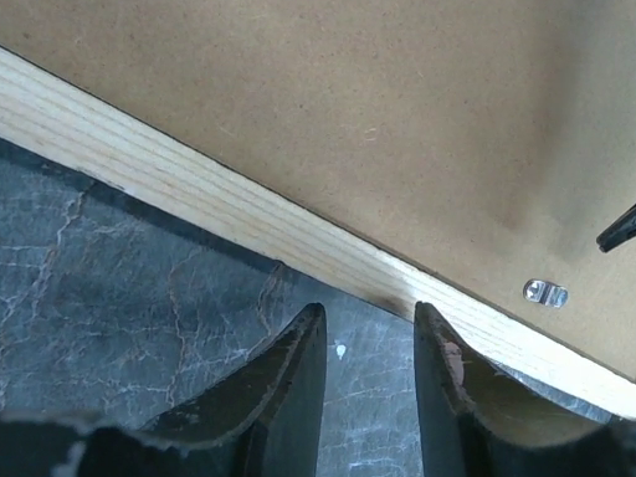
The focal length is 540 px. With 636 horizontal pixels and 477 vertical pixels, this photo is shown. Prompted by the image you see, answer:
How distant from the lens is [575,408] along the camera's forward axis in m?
0.202

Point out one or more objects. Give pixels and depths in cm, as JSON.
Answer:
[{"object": "table", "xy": [26, 285], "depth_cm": 13.1}]

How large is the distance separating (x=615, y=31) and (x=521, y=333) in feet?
0.348

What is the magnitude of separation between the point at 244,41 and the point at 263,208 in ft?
0.125

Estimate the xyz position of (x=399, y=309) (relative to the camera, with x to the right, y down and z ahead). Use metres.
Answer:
(0.023, 0.020, 0.152)

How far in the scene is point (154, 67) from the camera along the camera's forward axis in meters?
0.120

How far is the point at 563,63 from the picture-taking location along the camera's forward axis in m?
0.165

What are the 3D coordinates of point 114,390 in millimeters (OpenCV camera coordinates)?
(-53, 40, 145)

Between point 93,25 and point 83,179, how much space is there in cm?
3.5

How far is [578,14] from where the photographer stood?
0.162 meters

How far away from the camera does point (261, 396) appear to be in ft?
0.280

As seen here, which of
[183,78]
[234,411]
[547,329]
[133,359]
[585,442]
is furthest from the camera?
[547,329]

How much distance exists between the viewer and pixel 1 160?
4.87 inches

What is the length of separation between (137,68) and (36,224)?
0.043m

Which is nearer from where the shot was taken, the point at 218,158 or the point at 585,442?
the point at 585,442

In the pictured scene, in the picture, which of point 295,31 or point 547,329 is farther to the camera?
point 547,329

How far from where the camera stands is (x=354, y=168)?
144 millimetres

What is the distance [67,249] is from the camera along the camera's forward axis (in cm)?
13.3
